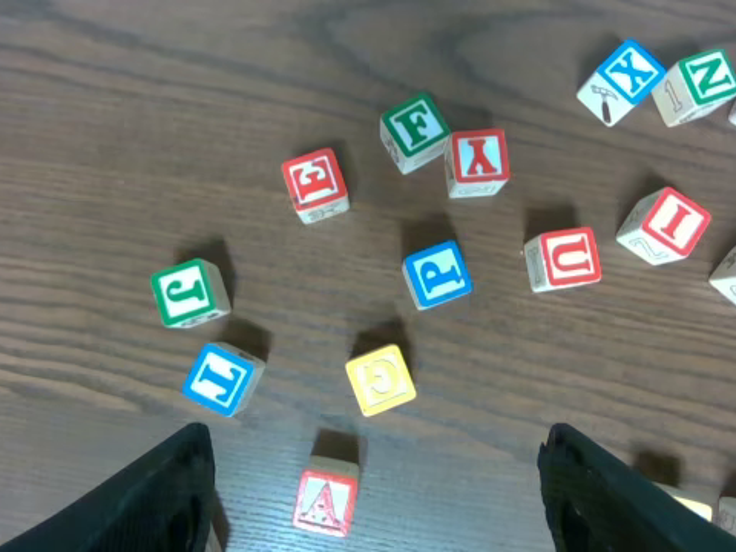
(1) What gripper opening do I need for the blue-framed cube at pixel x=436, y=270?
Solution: 3.3 centimeters
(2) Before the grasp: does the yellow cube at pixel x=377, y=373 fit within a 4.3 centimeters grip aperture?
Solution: yes
